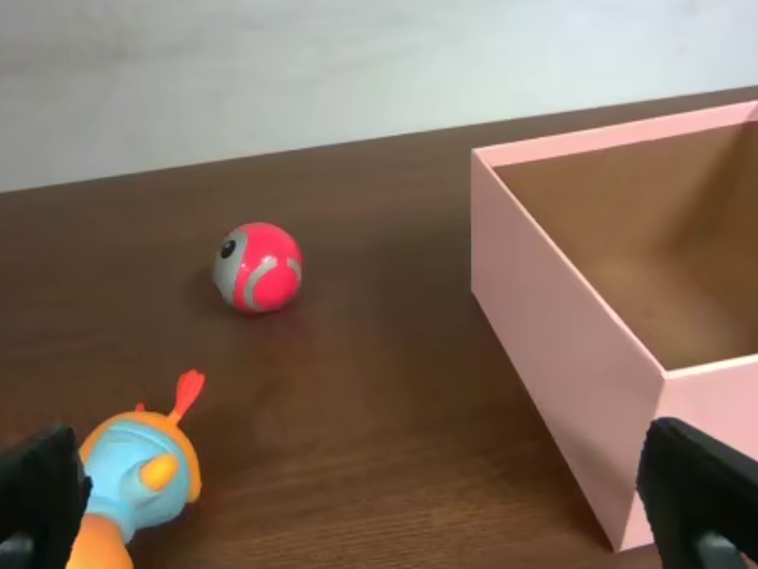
> Alignment to the orange-blue toy located at (x=141, y=474), two components please: lateral and vertical.
A) 4 inches left, 5 inches up
B) 4 inches left, 5 inches down
C) 4 inches right, 5 inches up
D) 4 inches right, 5 inches down
B)
> Which side of the fingers is the red ball located at (x=257, y=268) on, and how far over?
A) 3 inches left
B) 3 inches right
A)
> Distance the end effector must still advance to come level with the orange-blue toy located at (x=141, y=474)?
A) 4 inches
B) 8 inches
A)
> Suppose you drive the end effector forward by 6.4 inches. Would you still come up short of the red ball located at (x=257, y=268)?
A) No
B) Yes
B)
